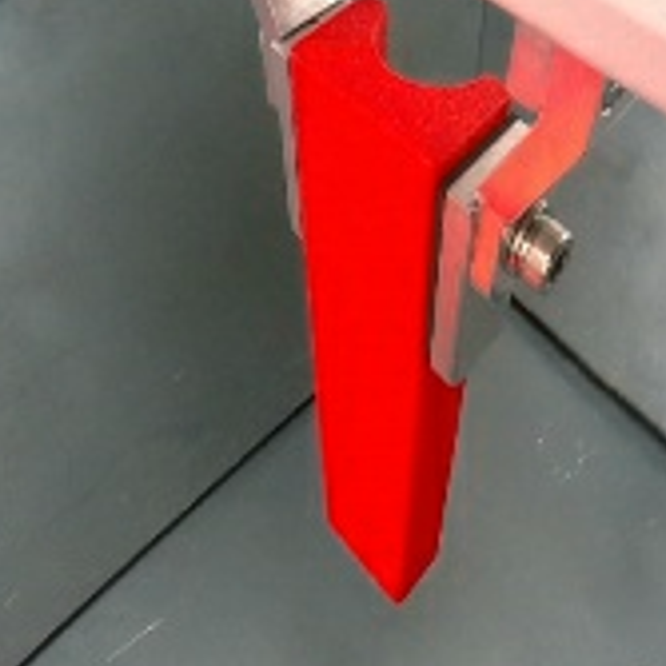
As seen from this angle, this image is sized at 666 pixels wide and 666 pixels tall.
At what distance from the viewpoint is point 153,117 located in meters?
0.34

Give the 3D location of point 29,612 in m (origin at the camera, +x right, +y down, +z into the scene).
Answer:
(-0.149, 0.103, 0.304)

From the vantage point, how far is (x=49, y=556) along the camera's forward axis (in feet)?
1.01

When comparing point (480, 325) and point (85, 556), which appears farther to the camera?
point (85, 556)

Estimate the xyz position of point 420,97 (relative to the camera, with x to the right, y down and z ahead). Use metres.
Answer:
(0.017, -0.033, 0.119)

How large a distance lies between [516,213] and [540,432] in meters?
0.29

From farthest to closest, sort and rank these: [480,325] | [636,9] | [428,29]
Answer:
[428,29]
[480,325]
[636,9]

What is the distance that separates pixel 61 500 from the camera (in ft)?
1.02

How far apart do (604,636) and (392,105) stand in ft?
0.91

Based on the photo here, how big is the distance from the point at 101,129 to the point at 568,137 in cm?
27.3

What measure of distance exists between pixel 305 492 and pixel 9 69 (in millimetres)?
217

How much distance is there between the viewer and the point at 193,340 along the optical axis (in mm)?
345

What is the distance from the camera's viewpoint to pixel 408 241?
0.12 meters

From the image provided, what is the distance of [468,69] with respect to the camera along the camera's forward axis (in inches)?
17.36

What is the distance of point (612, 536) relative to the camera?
1.116ft

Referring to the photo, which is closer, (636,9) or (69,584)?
(636,9)

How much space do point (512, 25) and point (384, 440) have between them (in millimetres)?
340

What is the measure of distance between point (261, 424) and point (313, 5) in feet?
0.82

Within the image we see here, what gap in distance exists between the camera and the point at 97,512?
32.0cm

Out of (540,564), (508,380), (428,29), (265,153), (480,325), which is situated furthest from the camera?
(428,29)

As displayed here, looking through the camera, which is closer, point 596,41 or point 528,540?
point 596,41

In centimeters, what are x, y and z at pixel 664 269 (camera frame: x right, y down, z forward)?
(20.0, -2.9, 36.9)

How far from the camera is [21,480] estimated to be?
303 mm
